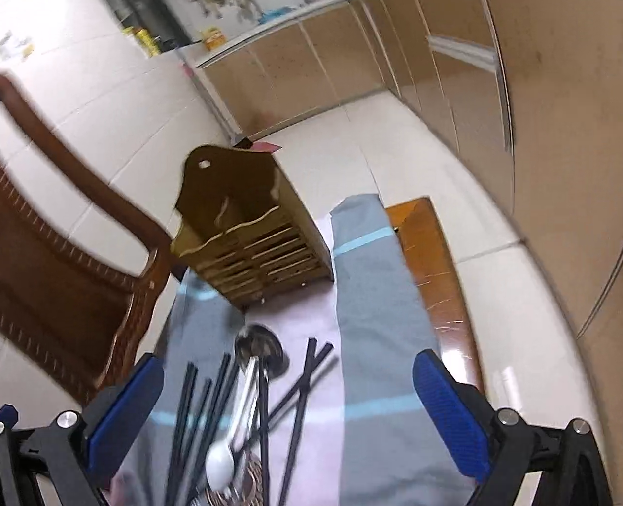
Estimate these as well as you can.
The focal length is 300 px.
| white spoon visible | yes |
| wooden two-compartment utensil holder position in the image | column 255, row 249 |
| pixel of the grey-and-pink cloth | column 373, row 343 |
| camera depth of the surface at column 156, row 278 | 41.6 cm |
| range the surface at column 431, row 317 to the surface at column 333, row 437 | 14.6 cm |
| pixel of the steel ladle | column 261, row 343 |
